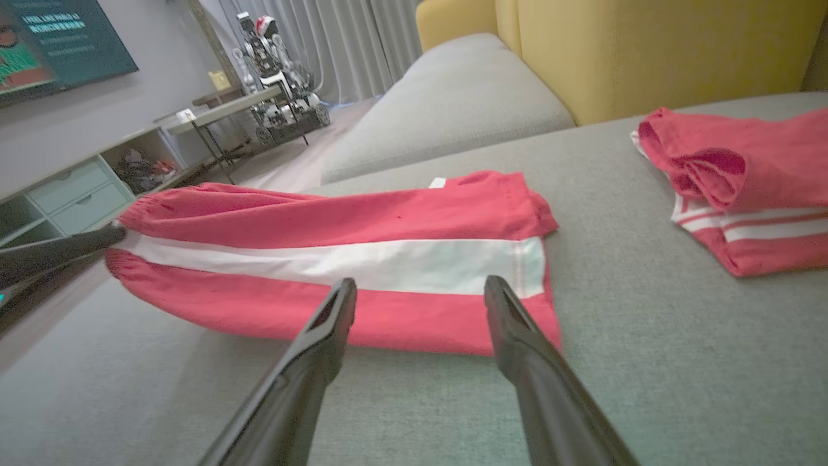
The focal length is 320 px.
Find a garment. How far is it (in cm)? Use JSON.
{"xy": [234, 254], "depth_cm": 24.1}
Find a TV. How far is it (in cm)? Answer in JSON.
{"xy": [65, 52], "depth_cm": 194.4}
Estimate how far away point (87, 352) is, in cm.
31.9
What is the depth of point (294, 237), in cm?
25.1
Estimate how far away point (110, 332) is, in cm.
33.3
